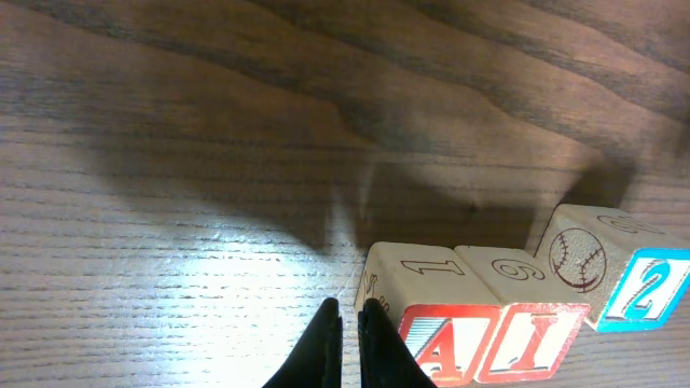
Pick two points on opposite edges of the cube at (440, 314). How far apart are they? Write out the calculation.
Physical size ≈ 4.3 cm
Endpoints: (370, 250), (483, 353)
Apparent size = √((483 − 370)² + (353 − 250)²) = 153 px
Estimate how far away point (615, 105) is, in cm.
11.2
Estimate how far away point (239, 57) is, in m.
0.082
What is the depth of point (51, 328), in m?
0.098
